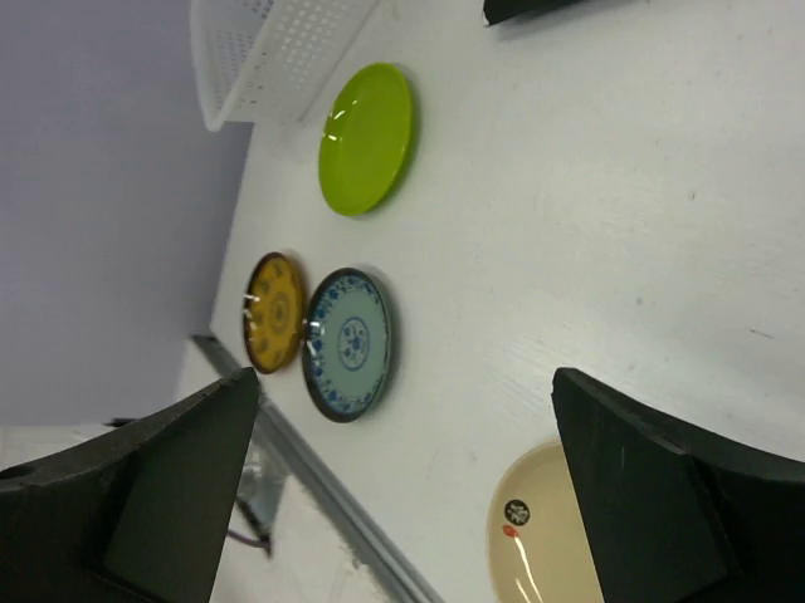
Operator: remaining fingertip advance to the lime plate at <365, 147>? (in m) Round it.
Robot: 0.37 m
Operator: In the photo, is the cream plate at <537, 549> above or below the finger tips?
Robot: below
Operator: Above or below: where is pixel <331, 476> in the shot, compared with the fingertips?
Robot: below
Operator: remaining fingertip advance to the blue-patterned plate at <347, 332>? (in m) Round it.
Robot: 0.23 m
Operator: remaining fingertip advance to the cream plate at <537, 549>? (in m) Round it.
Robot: 0.01 m
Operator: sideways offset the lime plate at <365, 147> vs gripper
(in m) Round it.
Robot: left 0.04 m
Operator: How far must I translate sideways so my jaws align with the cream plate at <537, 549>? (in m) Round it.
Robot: right 0.08 m
